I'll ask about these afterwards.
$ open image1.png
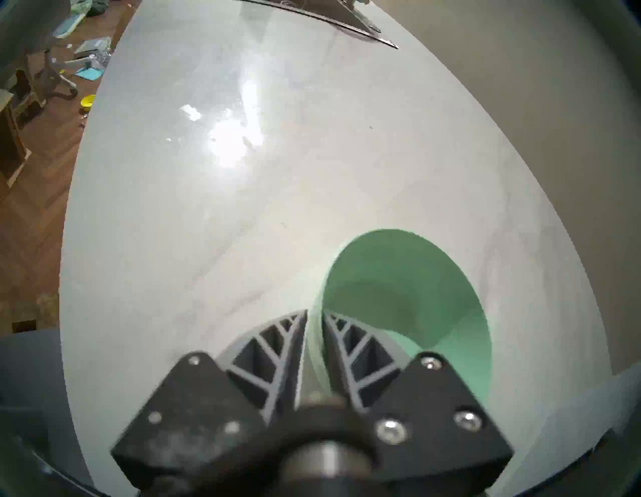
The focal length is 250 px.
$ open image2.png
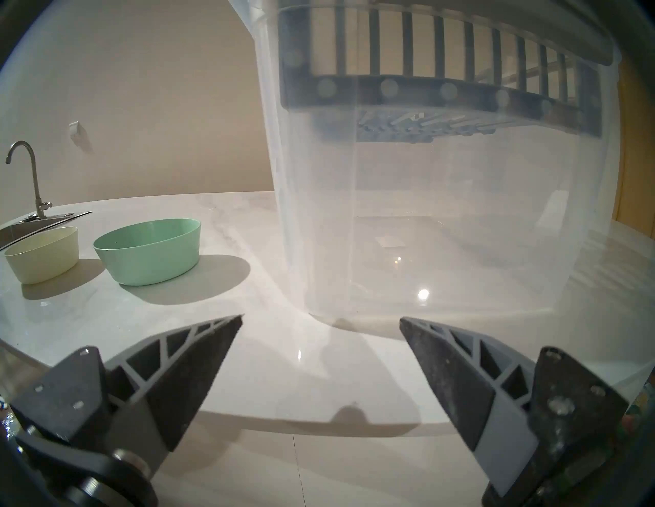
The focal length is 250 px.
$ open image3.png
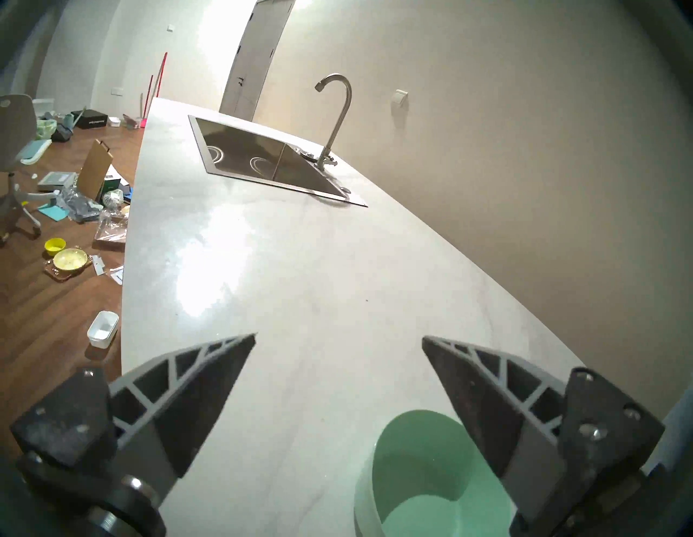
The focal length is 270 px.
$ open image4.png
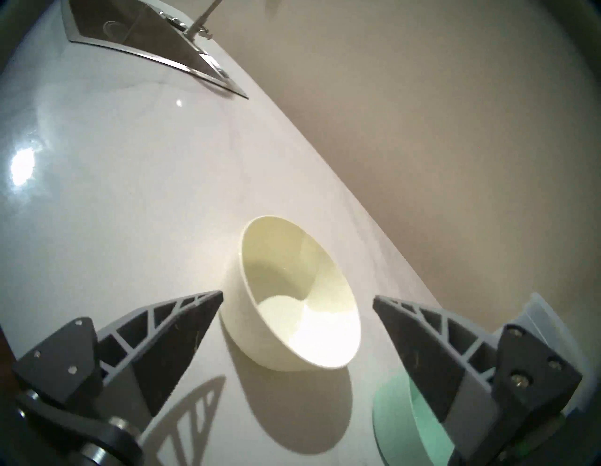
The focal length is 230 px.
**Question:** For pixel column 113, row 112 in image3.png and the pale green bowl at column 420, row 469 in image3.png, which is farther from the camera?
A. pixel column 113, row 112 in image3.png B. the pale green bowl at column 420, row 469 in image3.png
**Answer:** A. pixel column 113, row 112 in image3.png

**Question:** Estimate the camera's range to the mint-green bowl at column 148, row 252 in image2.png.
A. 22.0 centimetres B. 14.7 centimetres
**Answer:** A. 22.0 centimetres

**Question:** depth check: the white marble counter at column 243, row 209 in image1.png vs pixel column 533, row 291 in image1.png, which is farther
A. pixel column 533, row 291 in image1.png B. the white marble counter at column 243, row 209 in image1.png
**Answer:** A. pixel column 533, row 291 in image1.png

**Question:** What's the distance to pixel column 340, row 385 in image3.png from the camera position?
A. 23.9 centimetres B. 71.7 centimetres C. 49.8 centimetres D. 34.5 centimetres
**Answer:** A. 23.9 centimetres

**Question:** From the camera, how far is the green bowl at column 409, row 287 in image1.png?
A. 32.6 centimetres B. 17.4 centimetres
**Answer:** B. 17.4 centimetres

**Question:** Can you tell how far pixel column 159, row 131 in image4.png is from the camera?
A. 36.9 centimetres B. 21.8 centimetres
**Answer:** B. 21.8 centimetres

